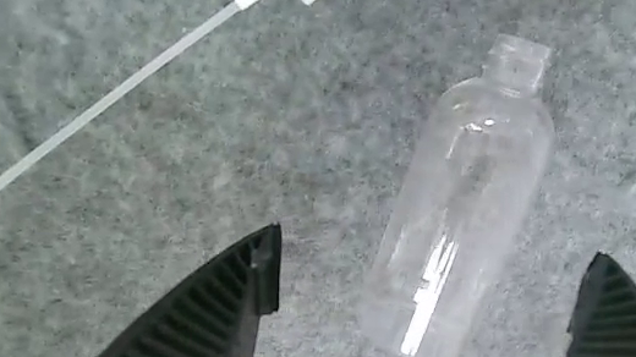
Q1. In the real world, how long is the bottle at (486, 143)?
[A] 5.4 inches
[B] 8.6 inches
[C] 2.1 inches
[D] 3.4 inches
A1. A

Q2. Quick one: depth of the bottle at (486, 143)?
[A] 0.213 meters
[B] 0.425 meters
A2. A

